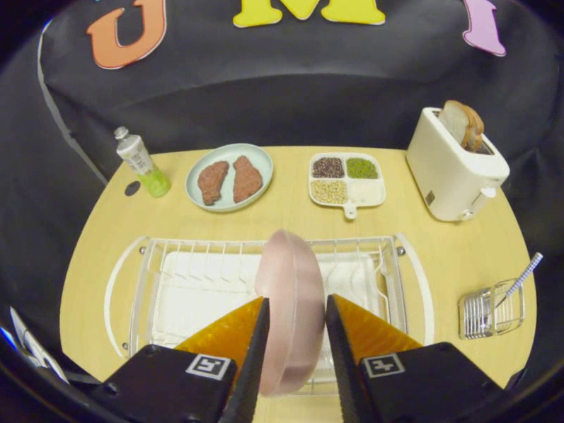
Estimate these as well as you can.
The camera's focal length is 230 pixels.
- distance from camera to the spot at (x=277, y=102): 52 centimetres
- the spot at (x=423, y=194) camera distance: 41 centimetres
- distance to the spot at (x=108, y=170) minus distance to the spot at (x=233, y=347): 62 centimetres
- lens-to-spot at (x=273, y=223) distance: 43 centimetres
- the spot at (x=456, y=163) distance to camera: 29 centimetres
